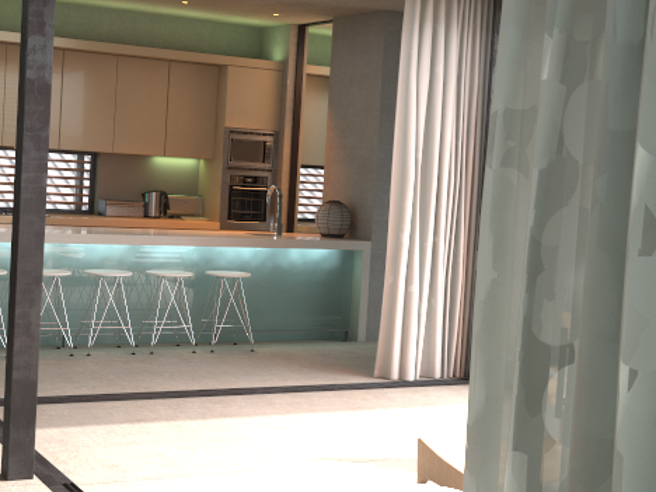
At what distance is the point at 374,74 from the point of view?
11.1 m

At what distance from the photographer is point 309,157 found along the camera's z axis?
43.4 feet

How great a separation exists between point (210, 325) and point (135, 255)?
35.5 inches

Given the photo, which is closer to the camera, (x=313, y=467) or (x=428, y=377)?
(x=313, y=467)

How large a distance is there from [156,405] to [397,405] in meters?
1.59

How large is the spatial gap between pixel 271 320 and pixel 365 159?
1686mm

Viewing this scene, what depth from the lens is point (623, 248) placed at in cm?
191

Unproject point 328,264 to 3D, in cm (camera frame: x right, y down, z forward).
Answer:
(1, 16, 1105)

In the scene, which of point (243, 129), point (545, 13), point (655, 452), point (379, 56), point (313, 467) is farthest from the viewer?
point (243, 129)

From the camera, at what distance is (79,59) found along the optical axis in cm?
1200

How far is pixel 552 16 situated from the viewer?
6.83 feet

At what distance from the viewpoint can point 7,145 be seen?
38.6 ft

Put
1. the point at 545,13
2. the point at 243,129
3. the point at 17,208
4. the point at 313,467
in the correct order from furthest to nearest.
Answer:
the point at 243,129, the point at 313,467, the point at 17,208, the point at 545,13

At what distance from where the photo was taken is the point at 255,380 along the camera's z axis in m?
8.88

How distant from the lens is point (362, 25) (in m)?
11.3

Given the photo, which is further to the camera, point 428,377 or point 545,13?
point 428,377

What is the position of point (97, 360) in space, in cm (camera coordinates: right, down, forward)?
(-170, 85, 936)

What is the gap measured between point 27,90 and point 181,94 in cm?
673

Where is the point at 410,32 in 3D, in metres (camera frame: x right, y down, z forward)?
(0.60, -1.56, 9.07)

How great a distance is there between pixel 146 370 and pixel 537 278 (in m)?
7.19

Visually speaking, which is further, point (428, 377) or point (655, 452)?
point (428, 377)

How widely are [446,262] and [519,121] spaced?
23.5 feet

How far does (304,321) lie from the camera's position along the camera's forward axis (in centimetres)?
1099
